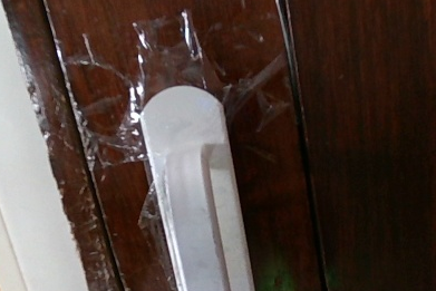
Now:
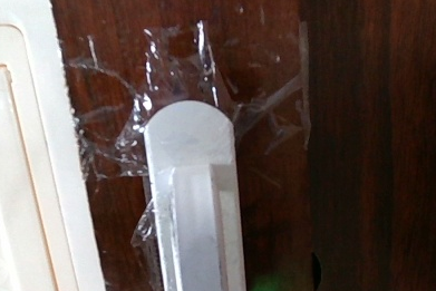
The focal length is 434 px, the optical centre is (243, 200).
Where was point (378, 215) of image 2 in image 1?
out of view
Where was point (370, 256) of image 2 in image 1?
out of view
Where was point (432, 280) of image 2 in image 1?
out of view
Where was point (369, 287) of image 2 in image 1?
out of view
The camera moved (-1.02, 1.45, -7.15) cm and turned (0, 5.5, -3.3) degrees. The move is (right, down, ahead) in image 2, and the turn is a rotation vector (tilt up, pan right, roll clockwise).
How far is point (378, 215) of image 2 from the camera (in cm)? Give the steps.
Same point in image 1: out of view, so can't triangulate
Depth ~ 25.1 cm
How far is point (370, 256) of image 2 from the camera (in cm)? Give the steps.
Same point in image 1: out of view, so can't triangulate
Depth ~ 25.9 cm
